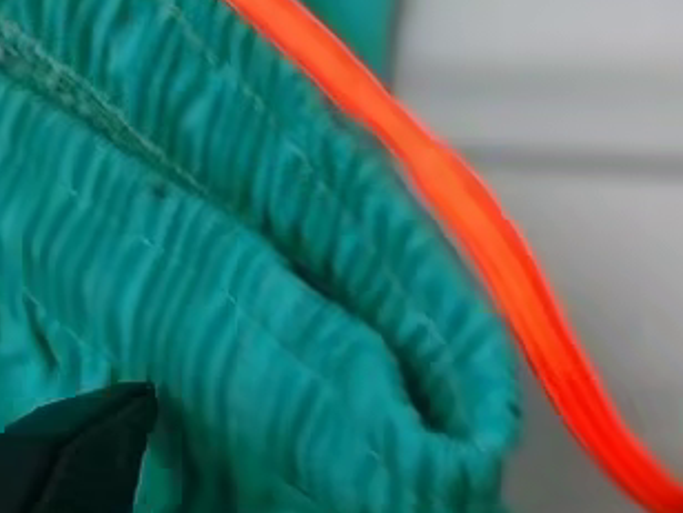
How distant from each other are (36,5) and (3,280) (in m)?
0.03

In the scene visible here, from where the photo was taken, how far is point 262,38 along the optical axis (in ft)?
0.33

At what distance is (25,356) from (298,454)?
0.04 metres

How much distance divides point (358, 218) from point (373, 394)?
2.0 cm

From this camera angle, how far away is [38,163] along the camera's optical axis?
0.10m

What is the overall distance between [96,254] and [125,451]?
26 millimetres

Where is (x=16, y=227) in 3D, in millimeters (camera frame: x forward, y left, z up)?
(104, 38, 3)

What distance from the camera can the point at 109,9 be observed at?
104 millimetres

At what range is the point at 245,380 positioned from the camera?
94 millimetres

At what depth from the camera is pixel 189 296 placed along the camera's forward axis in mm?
97

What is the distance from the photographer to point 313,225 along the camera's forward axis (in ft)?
0.33

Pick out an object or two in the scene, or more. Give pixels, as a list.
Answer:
- orange drawstring [382,127]

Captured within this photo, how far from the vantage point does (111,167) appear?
0.330ft

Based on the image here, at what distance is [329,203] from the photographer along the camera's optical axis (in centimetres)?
9.8

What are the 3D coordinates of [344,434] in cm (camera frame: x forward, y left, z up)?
(8.7, 0.0, -1.8)
